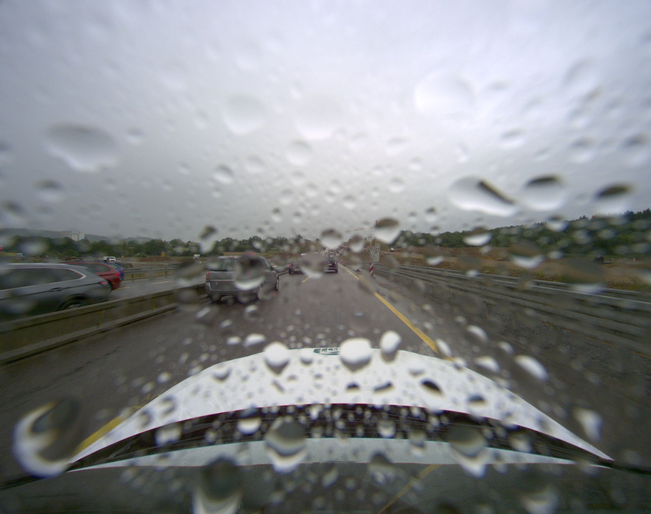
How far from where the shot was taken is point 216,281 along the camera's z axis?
7.42 metres

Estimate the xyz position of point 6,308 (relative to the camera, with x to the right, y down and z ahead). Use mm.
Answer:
(-5507, 892, 4150)

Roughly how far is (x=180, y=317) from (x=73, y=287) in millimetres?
2554

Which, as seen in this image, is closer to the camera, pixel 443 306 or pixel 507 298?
pixel 507 298

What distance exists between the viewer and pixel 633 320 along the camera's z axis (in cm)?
305

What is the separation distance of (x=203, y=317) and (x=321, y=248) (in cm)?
1751

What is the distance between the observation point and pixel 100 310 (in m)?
4.99

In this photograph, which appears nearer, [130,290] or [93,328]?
[93,328]

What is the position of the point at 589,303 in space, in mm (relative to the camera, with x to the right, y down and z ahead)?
(3895, 715, 3661)

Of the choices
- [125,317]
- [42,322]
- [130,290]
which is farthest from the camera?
[130,290]

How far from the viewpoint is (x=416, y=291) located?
11030 mm

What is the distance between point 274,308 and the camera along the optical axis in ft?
24.6

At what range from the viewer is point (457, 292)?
7774mm

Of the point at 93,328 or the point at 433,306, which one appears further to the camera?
the point at 433,306

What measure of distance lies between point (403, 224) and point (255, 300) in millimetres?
25782

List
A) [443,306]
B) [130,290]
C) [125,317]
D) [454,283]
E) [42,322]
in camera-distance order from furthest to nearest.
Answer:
1. [454,283]
2. [443,306]
3. [130,290]
4. [125,317]
5. [42,322]

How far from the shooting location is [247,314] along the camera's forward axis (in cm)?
721

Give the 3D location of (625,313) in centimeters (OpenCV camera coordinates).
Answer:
(384, 75, 316)

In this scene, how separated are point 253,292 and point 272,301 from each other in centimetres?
86

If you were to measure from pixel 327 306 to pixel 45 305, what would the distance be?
6204 millimetres

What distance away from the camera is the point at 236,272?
24.6 ft

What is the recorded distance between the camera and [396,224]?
30596 millimetres

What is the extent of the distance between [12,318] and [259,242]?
4932 mm
